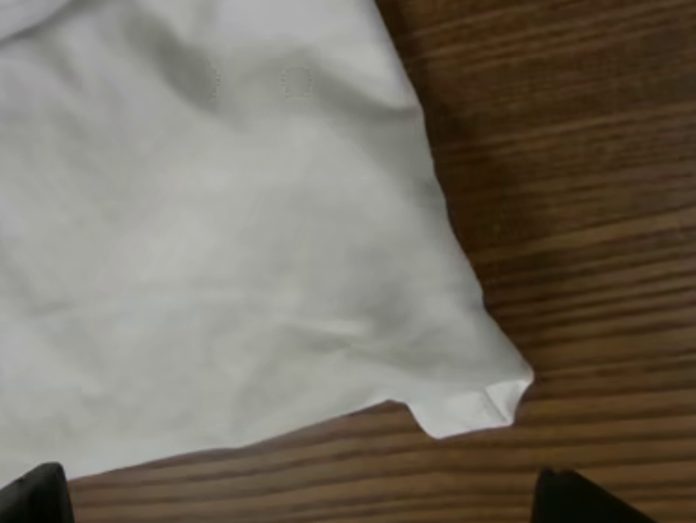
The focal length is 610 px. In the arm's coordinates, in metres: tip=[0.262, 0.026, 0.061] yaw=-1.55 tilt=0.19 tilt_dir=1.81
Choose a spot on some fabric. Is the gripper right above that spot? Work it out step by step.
Fabric: at (94, 262)
Going straight down, the gripper lands at: (364, 302)
Offset right in the image ≈ -0.080 m
Offset up in the image ≈ -0.003 m
Image right, in the arm's axes = (cos(yaw), sin(yaw)) = (cos(-1.55), sin(-1.55)) = (0.021, -1.000)
Image up, in the arm's axes = (-sin(yaw), cos(yaw)) = (1.000, 0.021)
Move = offset right × image right + offset up × image up = -0.080 × (0.021, -1.000) + (-0.003) × (1.000, 0.021) = (-0.005, 0.080) m
Goal = tip + move = (0.262, 0.026) + (-0.005, 0.080) = (0.257, 0.106) m
Distance to move = √((-0.005)² + 0.080²) = 0.080 m
Lined up (within 0.02 m)? 0.080 ≥ 0.02, so no
